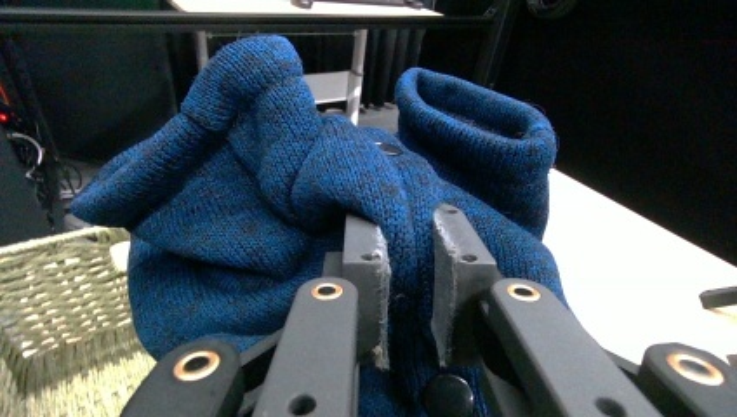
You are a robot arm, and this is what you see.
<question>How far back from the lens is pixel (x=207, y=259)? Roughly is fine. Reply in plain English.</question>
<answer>Pixel (x=207, y=259) sits 0.11 meters from the camera.</answer>
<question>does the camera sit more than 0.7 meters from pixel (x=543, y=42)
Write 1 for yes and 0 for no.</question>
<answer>1</answer>
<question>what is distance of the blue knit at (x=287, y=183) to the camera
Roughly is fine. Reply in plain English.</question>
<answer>The camera sees the blue knit at (x=287, y=183) at a depth of 0.11 meters.</answer>
